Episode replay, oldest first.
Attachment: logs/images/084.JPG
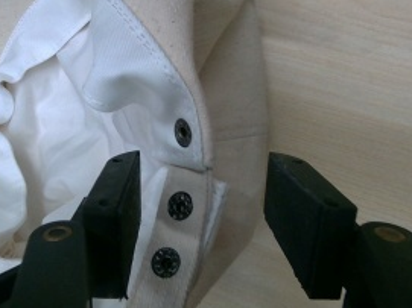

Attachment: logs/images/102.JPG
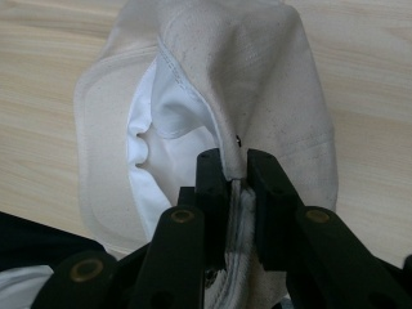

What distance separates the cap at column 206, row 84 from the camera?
3.7 in
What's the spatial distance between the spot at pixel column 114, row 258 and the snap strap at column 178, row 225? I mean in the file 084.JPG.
0.9 in
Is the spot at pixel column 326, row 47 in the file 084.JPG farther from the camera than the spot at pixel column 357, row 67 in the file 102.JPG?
no
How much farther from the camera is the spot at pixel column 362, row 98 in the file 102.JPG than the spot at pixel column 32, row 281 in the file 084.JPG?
7.3 in
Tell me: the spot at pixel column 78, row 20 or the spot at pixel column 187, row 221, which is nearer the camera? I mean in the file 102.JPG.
the spot at pixel column 187, row 221
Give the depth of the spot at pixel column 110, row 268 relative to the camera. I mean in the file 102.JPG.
2.2 in
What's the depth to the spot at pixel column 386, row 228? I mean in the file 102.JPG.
9.8 in
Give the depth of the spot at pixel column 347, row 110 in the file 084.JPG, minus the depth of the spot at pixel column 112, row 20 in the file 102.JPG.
-4.0 in
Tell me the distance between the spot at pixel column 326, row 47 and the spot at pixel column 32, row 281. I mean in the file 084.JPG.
6.8 in
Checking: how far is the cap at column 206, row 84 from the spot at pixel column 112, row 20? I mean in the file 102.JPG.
9.1 in
